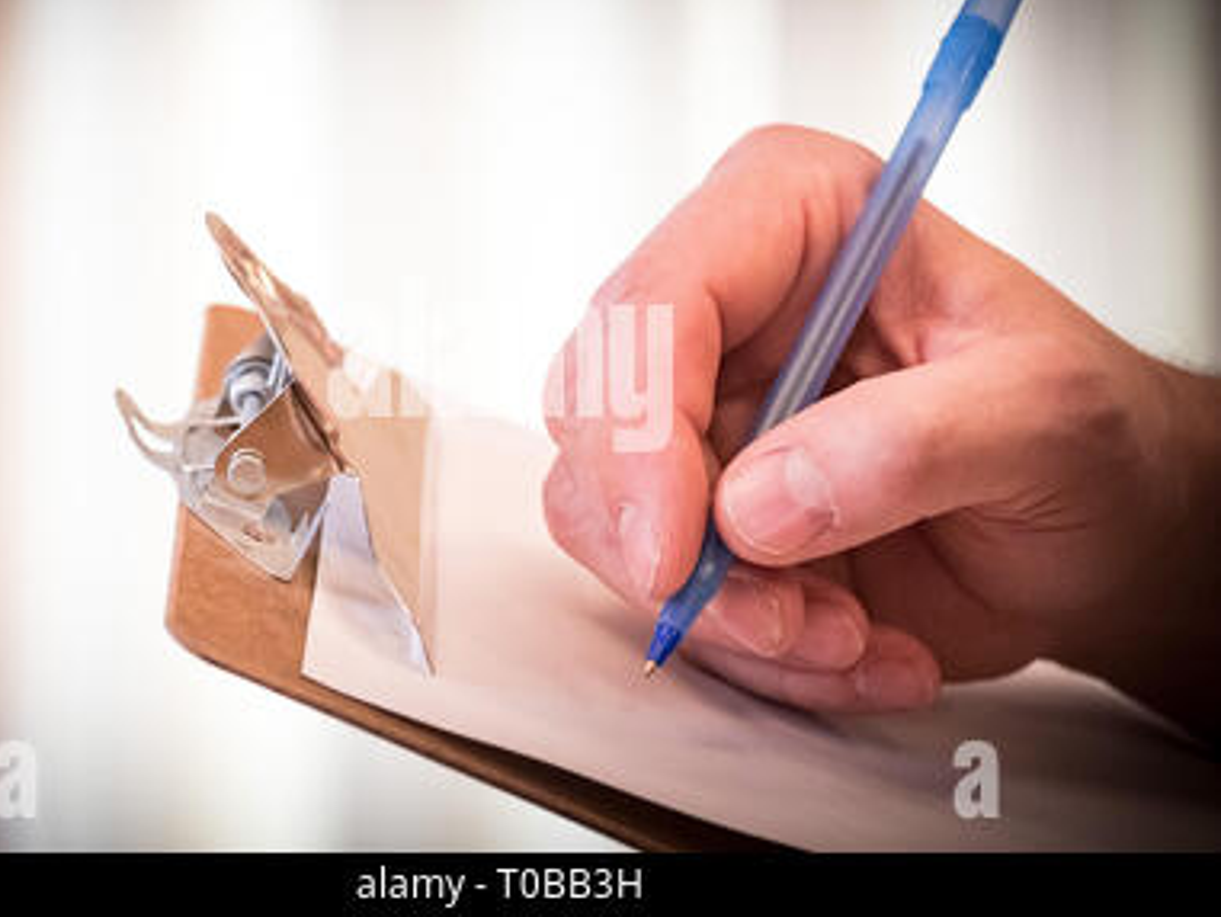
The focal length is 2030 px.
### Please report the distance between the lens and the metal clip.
36.7 centimeters

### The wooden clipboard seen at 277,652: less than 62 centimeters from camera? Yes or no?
yes

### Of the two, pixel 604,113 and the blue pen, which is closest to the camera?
the blue pen

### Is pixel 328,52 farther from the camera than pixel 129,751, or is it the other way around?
pixel 328,52

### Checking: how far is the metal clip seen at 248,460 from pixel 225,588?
2.3 centimeters

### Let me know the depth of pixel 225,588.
36.6 centimeters

